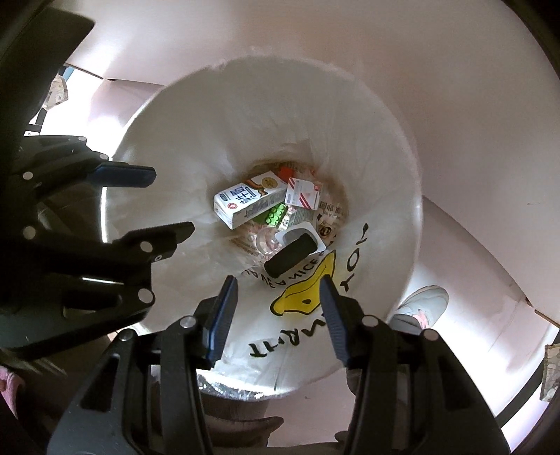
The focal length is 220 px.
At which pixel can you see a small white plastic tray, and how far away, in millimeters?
(309, 229), 317 millimeters

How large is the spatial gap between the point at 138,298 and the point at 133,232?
37 mm

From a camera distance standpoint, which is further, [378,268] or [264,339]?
[264,339]

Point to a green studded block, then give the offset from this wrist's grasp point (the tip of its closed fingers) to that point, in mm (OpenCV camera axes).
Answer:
(275,217), offset (-5, -58, 252)

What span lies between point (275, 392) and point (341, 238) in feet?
0.68

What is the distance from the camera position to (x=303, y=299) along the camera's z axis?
0.24 metres

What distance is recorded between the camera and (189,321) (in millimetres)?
76

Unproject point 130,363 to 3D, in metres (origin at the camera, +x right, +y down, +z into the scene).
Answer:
(-0.051, 0.046, 0.050)

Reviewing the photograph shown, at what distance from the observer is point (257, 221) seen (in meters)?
0.39

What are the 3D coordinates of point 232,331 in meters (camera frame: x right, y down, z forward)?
(-0.045, 0.103, 0.195)

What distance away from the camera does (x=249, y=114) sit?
0.18 metres

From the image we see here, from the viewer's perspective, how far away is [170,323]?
0.546ft

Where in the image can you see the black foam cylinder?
(290, 257)

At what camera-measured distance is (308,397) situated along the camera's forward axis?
414mm

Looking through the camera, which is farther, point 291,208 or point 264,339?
point 291,208

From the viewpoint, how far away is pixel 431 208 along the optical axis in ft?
1.06

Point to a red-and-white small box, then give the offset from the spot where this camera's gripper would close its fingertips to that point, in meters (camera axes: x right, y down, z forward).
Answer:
[302, 197], offset (0.039, -0.088, 0.216)

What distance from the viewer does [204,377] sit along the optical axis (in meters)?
0.13

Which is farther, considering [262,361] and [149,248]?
[262,361]

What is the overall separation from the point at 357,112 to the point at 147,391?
0.18m

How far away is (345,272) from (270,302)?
109 millimetres
